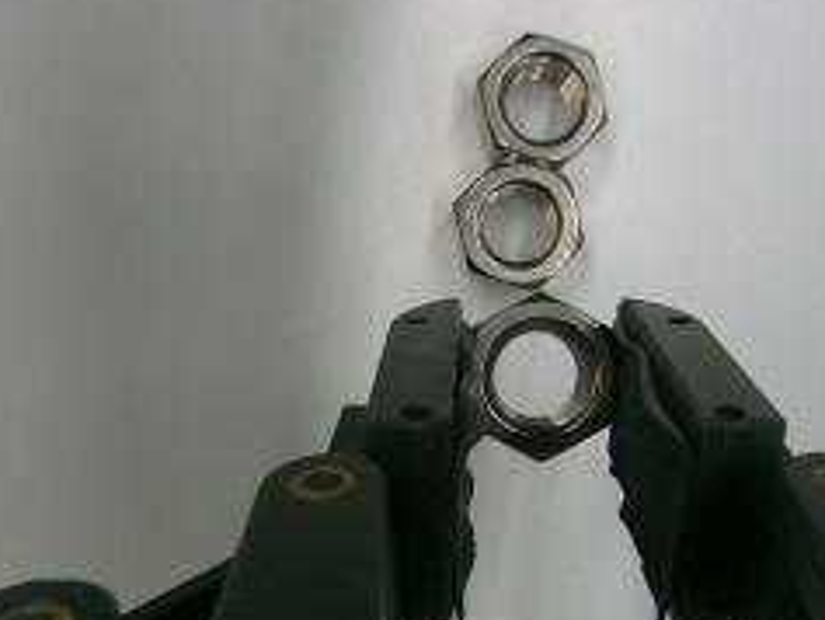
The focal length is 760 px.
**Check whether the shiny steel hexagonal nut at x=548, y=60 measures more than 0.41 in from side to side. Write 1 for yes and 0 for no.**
1

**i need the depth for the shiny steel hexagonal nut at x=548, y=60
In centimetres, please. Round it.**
approximately 13 cm

